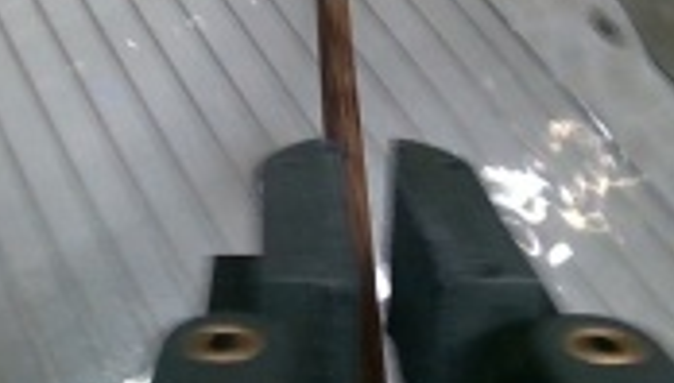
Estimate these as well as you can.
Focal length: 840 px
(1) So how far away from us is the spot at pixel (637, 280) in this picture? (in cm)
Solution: 17.9 cm
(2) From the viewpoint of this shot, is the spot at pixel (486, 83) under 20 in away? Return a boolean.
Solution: true
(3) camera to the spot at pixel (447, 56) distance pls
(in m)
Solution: 0.203 m
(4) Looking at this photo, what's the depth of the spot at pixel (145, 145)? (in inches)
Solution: 7.3 in
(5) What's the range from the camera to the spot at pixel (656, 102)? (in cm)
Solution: 17.9 cm
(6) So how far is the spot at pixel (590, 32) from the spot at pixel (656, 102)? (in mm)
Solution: 21 mm
